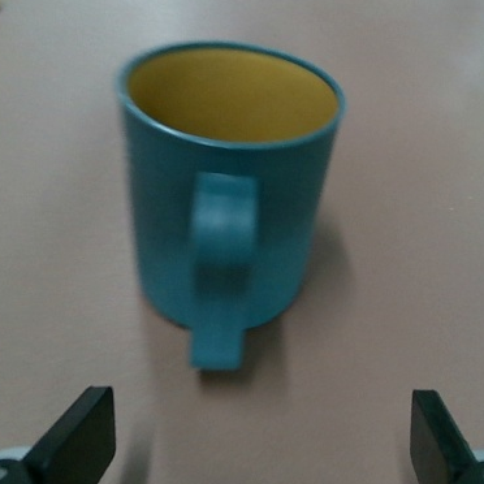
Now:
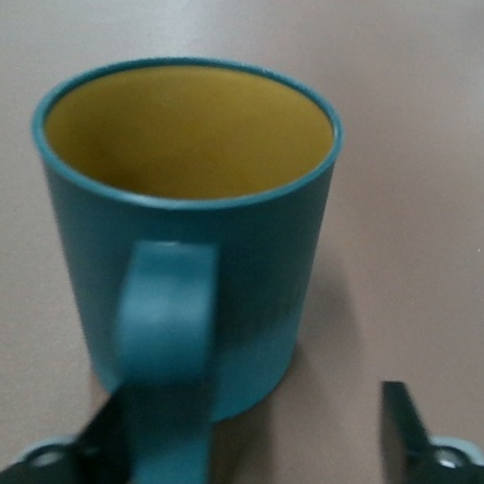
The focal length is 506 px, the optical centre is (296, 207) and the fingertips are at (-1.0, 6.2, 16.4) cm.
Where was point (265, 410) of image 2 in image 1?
[278, 324]
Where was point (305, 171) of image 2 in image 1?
[315, 128]
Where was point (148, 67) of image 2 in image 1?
[193, 44]
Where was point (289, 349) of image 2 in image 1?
[299, 276]
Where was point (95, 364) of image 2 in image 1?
[145, 287]
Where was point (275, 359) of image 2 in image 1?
[289, 280]
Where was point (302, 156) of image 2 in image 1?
[312, 118]
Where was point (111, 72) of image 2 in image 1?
[169, 50]
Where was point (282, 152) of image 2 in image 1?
[296, 114]
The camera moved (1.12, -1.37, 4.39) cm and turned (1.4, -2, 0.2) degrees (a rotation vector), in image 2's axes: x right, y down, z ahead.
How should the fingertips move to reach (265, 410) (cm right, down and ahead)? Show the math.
Match in image 1: (278, 324)
Lens distortion: small
Corrected for the turn = (278, 324) rotated by (-1.4, 2, -0.2) degrees = (296, 337)
Disparity in y = 337 - 410 = -73 px
Pixels from centre = 337 - 207 = 130 px
Depth = (focal length * move down - pixels from centre * move ahead) / disparity = (506 * (-1.37) - 130 * 4.39) / (-73) = (-693.22 - 570.7) / (-73) = -1263.92 / (-73) = 17.3 cm
Right of the camera = (x - centre x) * depth / focal length = (265 - 296) * 17.3 / 506 = -1.1 cm
Down from the camera = (y - centre y) * depth / focal length = (410 - 207) * 17.3 / 506 = 6.9 cm
Offset = (right, down, depth) - fingertips = (-1.1, 6.9, 17.3) - (-1.0, 6.2, 16.4) = (-0.1, 0.7, 0.9) cm
Would the fingertips close on that exact spot? maybe
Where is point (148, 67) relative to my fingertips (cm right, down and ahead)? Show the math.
Match in image 1: (193, 44)
Lens distortion: small
Corrected for the turn = (193, 44) rotated by (-1.4, 2, -0.2) degrees = (211, 59)
Disparity in x = 211 - 148 = 63 px
Pixels from centre = 211 - 296 = -85 px
Depth = (focal length * move right - pixels from centre * move ahead) / disparity = (506 * 1.12 - (-85) * 4.39) / 63 = (566.72 - (-373.15)) / 63 = 939.87 / 63 = 14.9 cm
Right of the camera = (x - centre x) * depth / focal length = (148 - 296) * 14.9 / 506 = -4.4 cm
Down from the camera = (y - centre y) * depth / focal length = (67 - 207) * 14.9 / 506 = -4.1 cm
Offset = (right, down, depth) - fingertips = (-4.4, -4.1, 14.9) - (-1.0, 6.2, 16.4) = (-3.4, -10.3, -1.5) cm
Would the fingertips close on that exact spot? no
